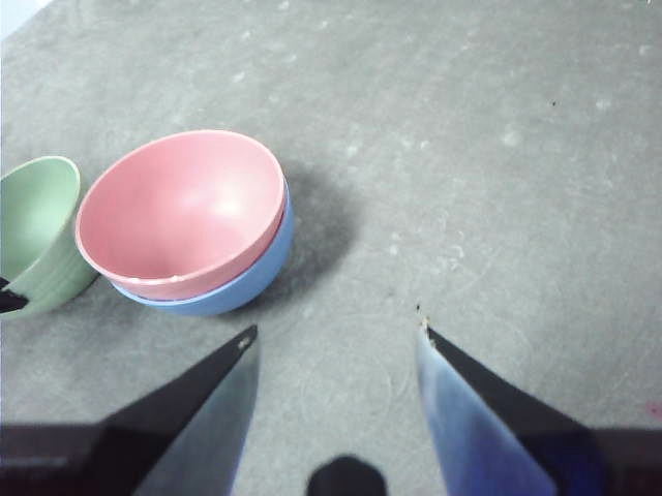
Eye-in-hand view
The green bowl @ 36,227: nearer than 70 cm to the end effector's fingertips? Write 1 for yes and 0 for no. 1
Report fingertip-to-red bowl @ 181,211 range. 30.9 cm
Straight-line distance, gripper fingertips to the blue bowl @ 260,274? 19.4 cm
